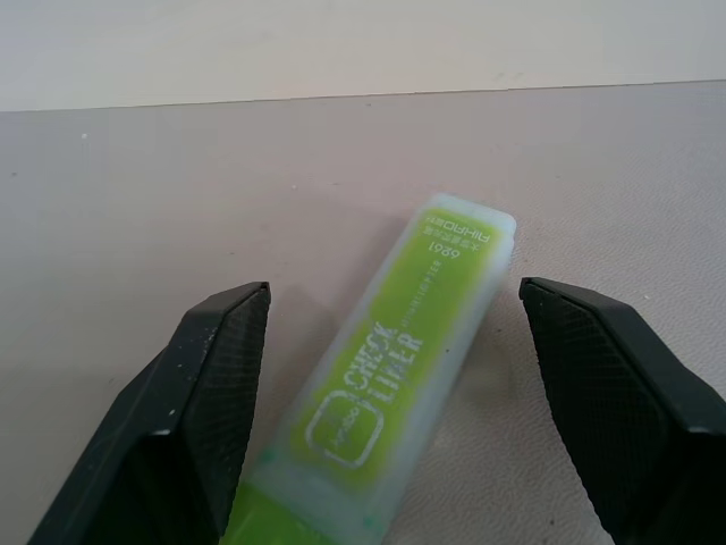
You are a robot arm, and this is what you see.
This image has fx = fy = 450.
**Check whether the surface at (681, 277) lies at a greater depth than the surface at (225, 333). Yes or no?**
yes

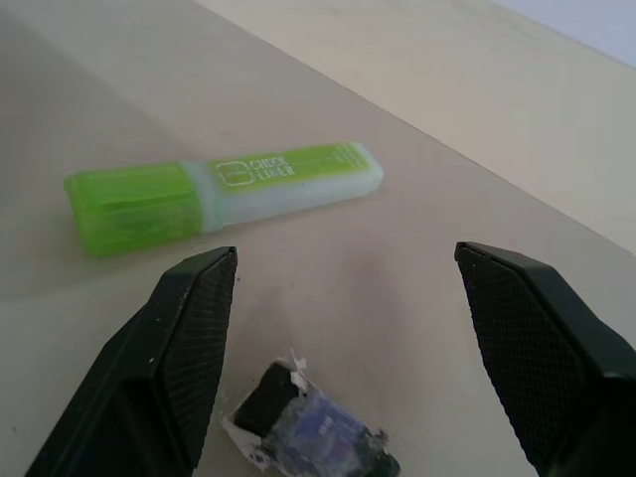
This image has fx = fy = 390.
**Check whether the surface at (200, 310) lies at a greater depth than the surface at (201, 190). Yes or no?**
no

